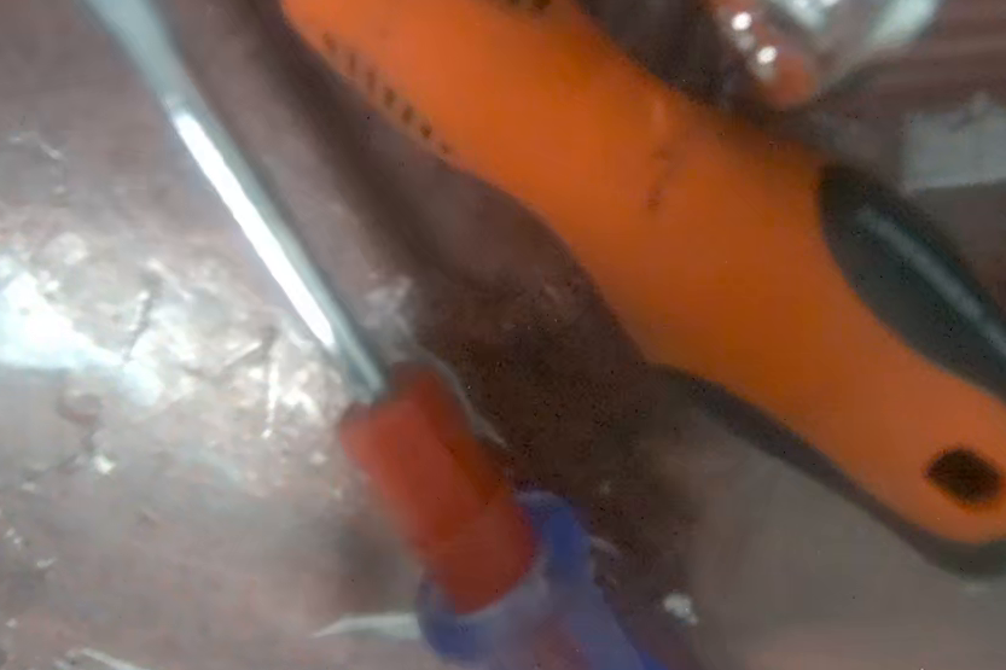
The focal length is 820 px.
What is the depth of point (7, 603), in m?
0.11
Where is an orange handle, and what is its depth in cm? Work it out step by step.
Location: (778, 281)
Edges: (624, 322), (767, 137)
Size in pixels = √((767 − 624)² + (322 − 137)²) = 234 px
True size ≈ 1.9 cm
Distance = focal length × true size ÷ size in pixels = 820 × 1.9 ÷ 234 = 6.7 cm
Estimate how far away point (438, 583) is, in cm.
8.8
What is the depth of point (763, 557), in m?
0.10
